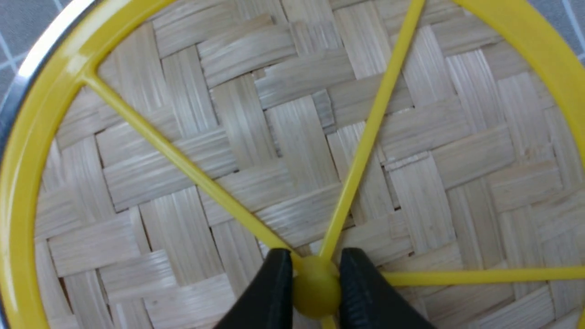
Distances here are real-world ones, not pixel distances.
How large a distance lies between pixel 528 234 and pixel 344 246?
0.06 meters

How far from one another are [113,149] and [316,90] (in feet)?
0.20

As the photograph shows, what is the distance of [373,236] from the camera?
0.12 metres

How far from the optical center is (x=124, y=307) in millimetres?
122

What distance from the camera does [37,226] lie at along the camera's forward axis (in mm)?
126

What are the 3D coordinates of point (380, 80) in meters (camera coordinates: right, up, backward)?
(0.023, 0.027, -0.122)

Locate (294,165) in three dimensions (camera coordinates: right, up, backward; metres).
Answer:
(-0.002, 0.002, -0.121)

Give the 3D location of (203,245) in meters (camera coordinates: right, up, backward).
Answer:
(-0.028, -0.021, -0.121)

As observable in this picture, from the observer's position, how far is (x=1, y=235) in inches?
4.92

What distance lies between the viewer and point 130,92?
0.12m

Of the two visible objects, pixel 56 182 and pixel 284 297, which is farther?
pixel 56 182

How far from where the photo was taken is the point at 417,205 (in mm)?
122

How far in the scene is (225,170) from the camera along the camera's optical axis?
0.12 metres

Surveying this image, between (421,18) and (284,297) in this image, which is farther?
(421,18)

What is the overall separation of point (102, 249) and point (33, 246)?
2.3 cm

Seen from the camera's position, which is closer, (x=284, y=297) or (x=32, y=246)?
(x=284, y=297)

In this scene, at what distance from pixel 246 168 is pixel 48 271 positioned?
2.67 inches

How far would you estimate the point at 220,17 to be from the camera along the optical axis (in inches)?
4.82

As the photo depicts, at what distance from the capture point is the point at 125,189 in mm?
123

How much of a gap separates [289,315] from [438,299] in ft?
0.16

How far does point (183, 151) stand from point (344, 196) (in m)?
0.05
